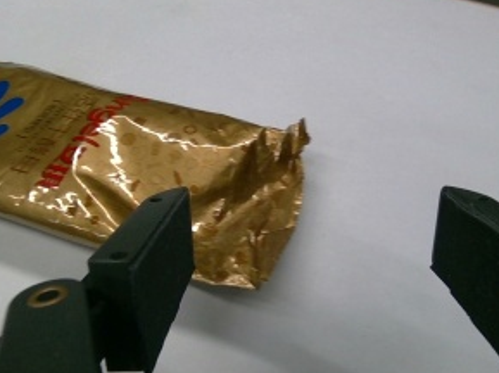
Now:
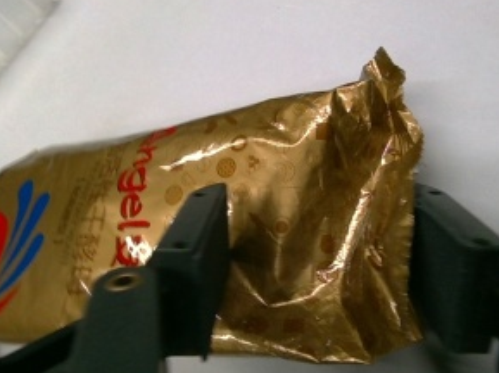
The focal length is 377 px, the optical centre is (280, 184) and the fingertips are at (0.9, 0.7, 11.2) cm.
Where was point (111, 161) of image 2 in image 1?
[88, 98]
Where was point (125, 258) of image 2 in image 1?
[66, 157]
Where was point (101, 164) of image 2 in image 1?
[79, 97]
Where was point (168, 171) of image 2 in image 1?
[130, 123]
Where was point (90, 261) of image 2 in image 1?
[41, 155]
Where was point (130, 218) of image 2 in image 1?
[85, 135]
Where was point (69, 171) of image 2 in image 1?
[49, 91]
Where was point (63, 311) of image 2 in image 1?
out of view
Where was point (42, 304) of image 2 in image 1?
out of view
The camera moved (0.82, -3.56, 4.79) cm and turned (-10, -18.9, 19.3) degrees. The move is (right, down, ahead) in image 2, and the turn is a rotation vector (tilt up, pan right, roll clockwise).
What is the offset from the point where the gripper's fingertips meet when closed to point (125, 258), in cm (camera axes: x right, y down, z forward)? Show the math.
In image 1: (66, 157)
Lens distortion: small
Corrected for the turn = (66, 157) rotated by (10, 18.9, -19.3) degrees = (198, 143)
Parallax in y = 143 − 258 = -115 px
Pixels from centre = 143 − 184 = -41 px
Depth = (focal length × move down − pixels from centre × move ahead) ÷ parallax = (377 × (-3.56) − (-41) × 4.79) ÷ (-115) = (-1342.12 − (-196.39)) ÷ (-115) = -1145.73 ÷ (-115) = 10.0 cm
Right of the camera = (x − centre x) × depth ÷ focal length = (125 − 280) × 10.0 ÷ 377 = -4.1 cm
Down from the camera = (y − centre y) × depth ÷ focal length = (258 − 184) × 10.0 ÷ 377 = 2.0 cm
From the fingertips = (right, down, depth) − fingertips = (-4.1, 2.0, 10.0) − (0.9, 0.7, 11.2) = (-5.0, 1.3, -1.2) cm
If I closed now, would that point be between the fingertips? no
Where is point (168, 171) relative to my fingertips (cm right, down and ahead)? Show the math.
In image 1: (130, 123)
Lens distortion: small
Corrected for the turn = (130, 123) rotated by (10, 18.9, -19.3) degrees = (236, 93)
Parallax in y = 93 − 171 = -78 px
Pixels from centre = 93 − 184 = -91 px
Depth = (focal length × move down − pixels from centre × move ahead) ÷ parallax = (377 × (-3.56) − (-91) × 4.79) ÷ (-78) = (-1342.12 − (-435.89)) ÷ (-78) = -906.23 ÷ (-78) = 11.6 cm
Right of the camera = (x − centre x) × depth ÷ focal length = (168 − 280) × 11.6 ÷ 377 = -3.4 cm
Down from the camera = (y − centre y) × depth ÷ focal length = (171 − 184) × 11.6 ÷ 377 = -0.4 cm
From the fingertips = (right, down, depth) − fingertips = (-3.4, -0.4, 11.6) − (0.9, 0.7, 11.2) = (-4.3, -1.1, 0.4) cm
If I closed now, would that point be between the fingertips? maybe
